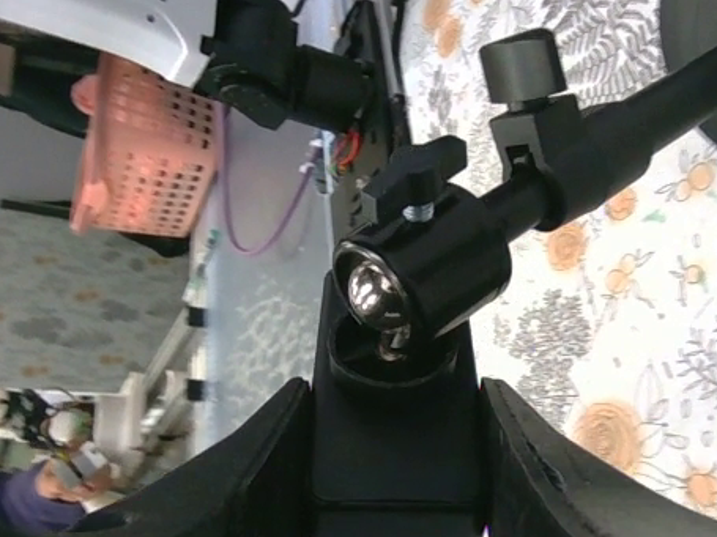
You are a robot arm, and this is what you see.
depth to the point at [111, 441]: 1.082 metres
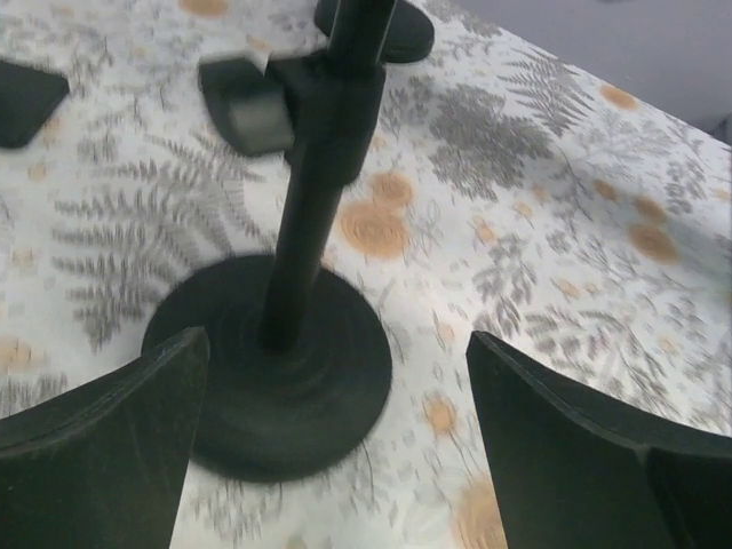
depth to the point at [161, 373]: 0.106 metres
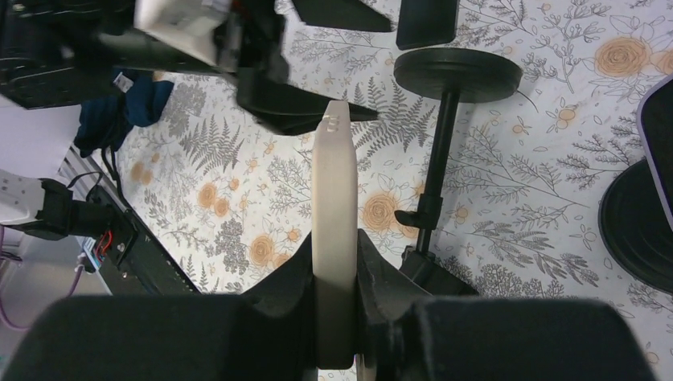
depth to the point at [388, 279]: 0.089 metres
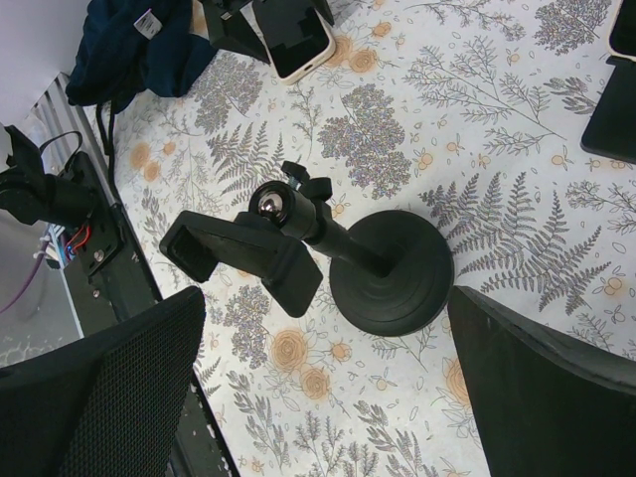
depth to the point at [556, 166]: 0.343 metres
